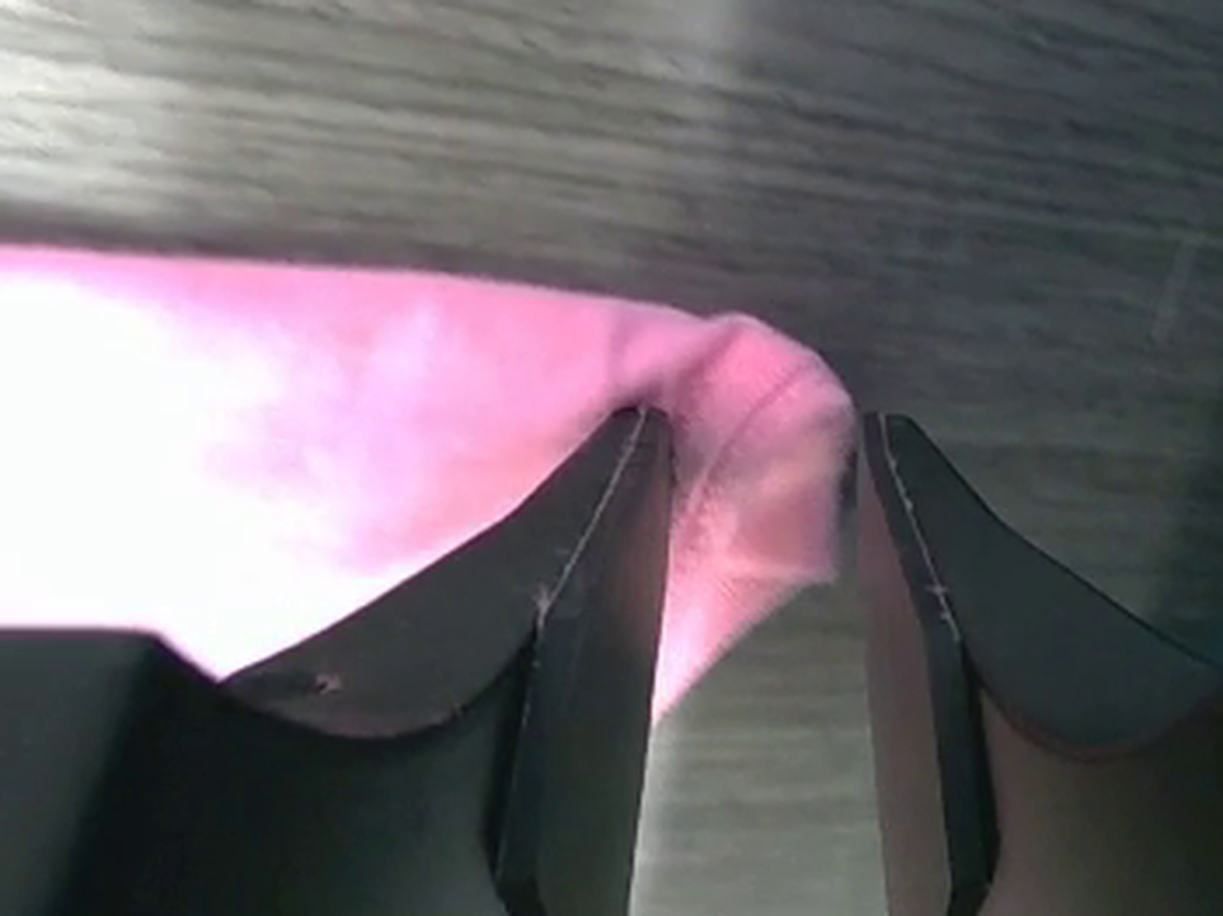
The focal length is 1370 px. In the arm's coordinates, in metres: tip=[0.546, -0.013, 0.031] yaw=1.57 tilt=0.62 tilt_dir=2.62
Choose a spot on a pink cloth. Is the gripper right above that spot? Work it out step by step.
Pink cloth: at (203, 454)
Spot straight below the gripper: (737, 413)
Gap right in the image ≈ -0.056 m
Gap up in the image ≈ 0.003 m
Image right, in the arm's axes = (cos(yaw), sin(yaw)) = (cos(1.57), sin(1.57)) = (0.001, 1.000)
Image up, in the arm's axes = (-sin(yaw), cos(yaw)) = (-1.000, 0.001)
Move = gap right × image right + gap up × image up = -0.056 × (0.001, 1.000) + 0.003 × (-1.000, 0.001) = (-0.003, -0.056) m
Goal = tip + move = (0.546, -0.013) + (-0.003, -0.056) = (0.543, -0.069) m
Length of the move = √((-0.003)² + (-0.056)²) = 0.056 m
Lined up (within 0.02 m)? 0.056 ≥ 0.02, so no
